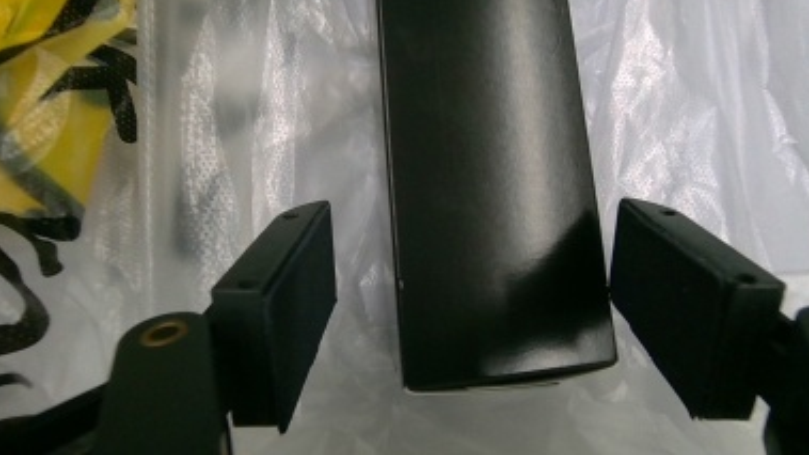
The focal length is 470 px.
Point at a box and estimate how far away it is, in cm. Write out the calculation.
Pixel: (485, 157)
Endpoints: (392, 168), (587, 154)
Span in pixels = √((587 − 392)² + (168 − 154)²) = 196 px
Real span ≈ 4.5 cm
Distance = focal length × real span ÷ span in pixels = 470 × 4.5 ÷ 196 = 10.8 cm
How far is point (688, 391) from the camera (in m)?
0.072
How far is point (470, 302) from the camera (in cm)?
9.8
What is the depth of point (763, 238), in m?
0.153
